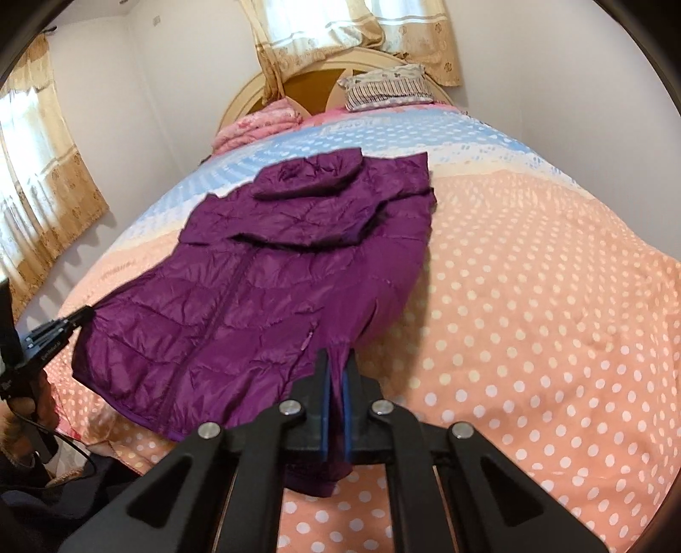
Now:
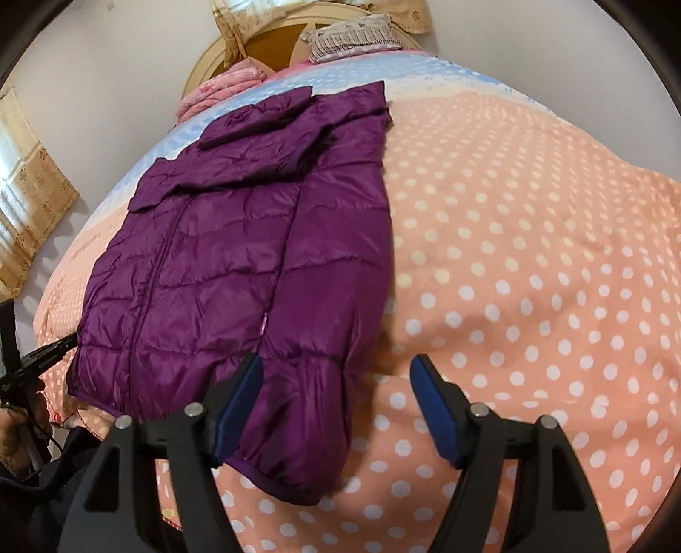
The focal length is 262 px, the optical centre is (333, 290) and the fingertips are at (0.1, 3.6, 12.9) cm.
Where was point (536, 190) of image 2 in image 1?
[556, 294]
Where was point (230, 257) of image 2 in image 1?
[296, 313]
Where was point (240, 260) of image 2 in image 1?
[304, 316]
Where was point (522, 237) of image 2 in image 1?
[539, 342]
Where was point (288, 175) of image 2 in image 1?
[347, 244]
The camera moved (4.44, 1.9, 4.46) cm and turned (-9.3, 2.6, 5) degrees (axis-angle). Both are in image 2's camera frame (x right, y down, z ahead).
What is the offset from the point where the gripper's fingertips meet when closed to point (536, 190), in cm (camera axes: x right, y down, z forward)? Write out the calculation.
Match in image 1: (556, 294)
Lens distortion: too large to triangulate
Depth ~ 15.6 cm
Right of the camera ~ 16.8 cm
Down from the camera ~ -8.3 cm
From the fingertips = (right, down, depth) - fingertips = (16.8, -8.3, 15.6) - (0.1, 3.6, 12.9) = (16.7, -11.9, 2.7) cm
Would the fingertips close on that exact spot? no
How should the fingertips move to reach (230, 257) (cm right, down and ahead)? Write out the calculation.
Match in image 1: (296, 313)
Lens distortion: too large to triangulate
Depth ~ 18.5 cm
Right of the camera ~ -7.7 cm
Down from the camera ~ -2.5 cm
From the fingertips = (right, down, depth) - fingertips = (-7.7, -2.5, 18.5) - (0.1, 3.6, 12.9) = (-7.8, -6.1, 5.6) cm
Would the fingertips close on that exact spot? no
